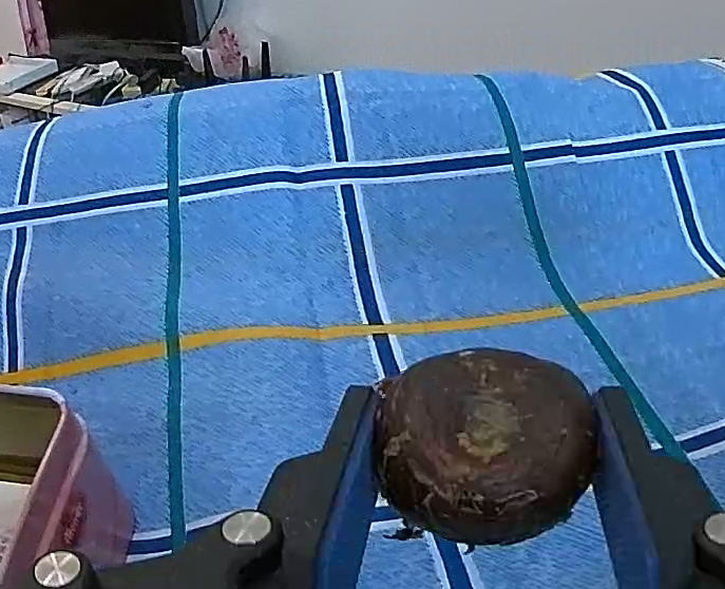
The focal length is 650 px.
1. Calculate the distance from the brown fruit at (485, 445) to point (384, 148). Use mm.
204 millimetres
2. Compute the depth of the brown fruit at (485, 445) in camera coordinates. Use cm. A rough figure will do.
10 centimetres
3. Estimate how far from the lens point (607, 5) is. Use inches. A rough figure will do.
43 inches
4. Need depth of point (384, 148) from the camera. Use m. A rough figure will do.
0.28 metres
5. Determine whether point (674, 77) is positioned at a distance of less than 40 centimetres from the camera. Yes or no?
yes
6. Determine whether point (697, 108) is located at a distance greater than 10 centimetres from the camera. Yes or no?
yes
